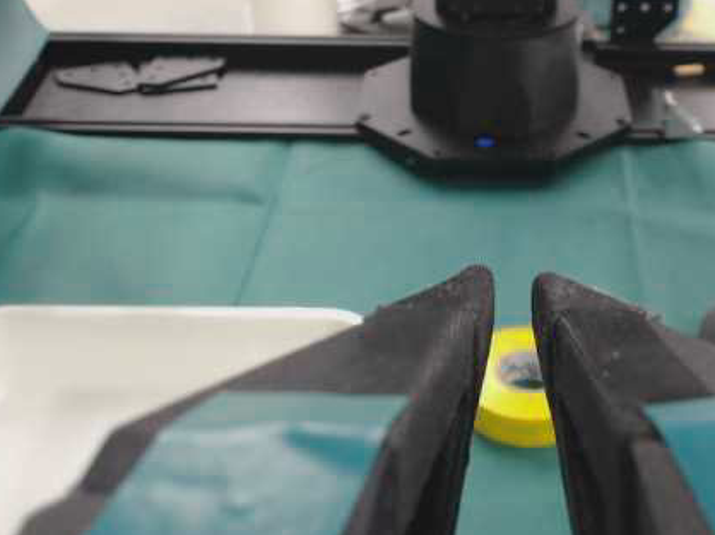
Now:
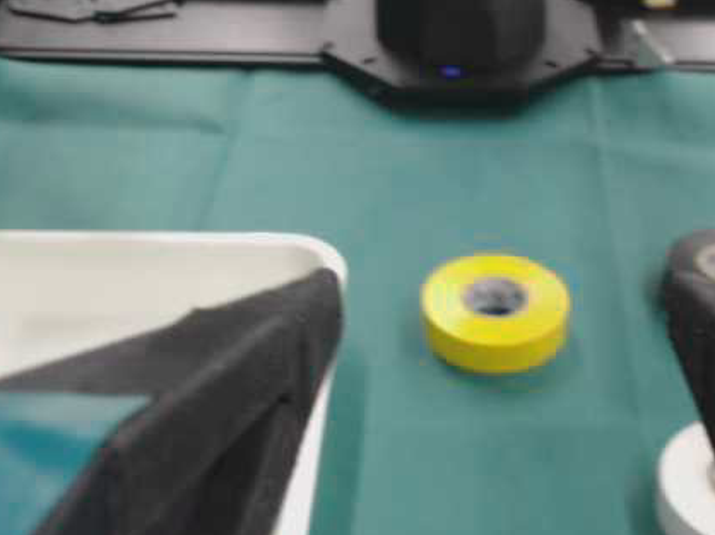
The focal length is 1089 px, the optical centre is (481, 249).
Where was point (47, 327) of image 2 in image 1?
[92, 399]
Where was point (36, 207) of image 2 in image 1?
[82, 279]
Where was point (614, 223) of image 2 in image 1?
[646, 293]
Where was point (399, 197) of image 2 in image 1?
[434, 268]
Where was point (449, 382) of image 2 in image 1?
[483, 455]
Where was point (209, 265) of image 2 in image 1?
[250, 339]
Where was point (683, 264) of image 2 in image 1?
[714, 335]
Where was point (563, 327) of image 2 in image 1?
hidden
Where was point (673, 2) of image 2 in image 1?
[701, 70]
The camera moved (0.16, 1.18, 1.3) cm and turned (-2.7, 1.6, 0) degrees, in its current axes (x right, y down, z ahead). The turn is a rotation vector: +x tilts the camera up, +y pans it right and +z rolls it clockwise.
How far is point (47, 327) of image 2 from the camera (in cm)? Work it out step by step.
Same point in image 1: (92, 399)
Lens distortion: small
Without the rotation = (92, 399) rotated by (2.7, -1.6, 0) degrees = (60, 348)
Parallax in y = 348 - 327 = 21 px
Pixels from centre = 348 - 249 = 99 px
Depth = (focal length * move down - pixels from centre * move ahead) / parallax = (1089 * 1.18 - 99 * 1.3) / 21 = (1285.02 - 128.7) / 21 = 1156.32 / 21 = 55.1 cm
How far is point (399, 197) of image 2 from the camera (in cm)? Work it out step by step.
Same point in image 1: (434, 268)
Lens distortion: small
Without the rotation = (434, 268) rotated by (2.7, -1.6, 0) degrees = (403, 217)
Parallax in y = 217 - 197 = 20 px
Pixels from centre = 217 - 249 = -32 px
Depth = (focal length * move down - pixels from centre * move ahead) / parallax = (1089 * 1.18 - (-32) * 1.3) / 20 = (1285.02 - (-41.6)) / 20 = 1326.62 / 20 = 66.3 cm
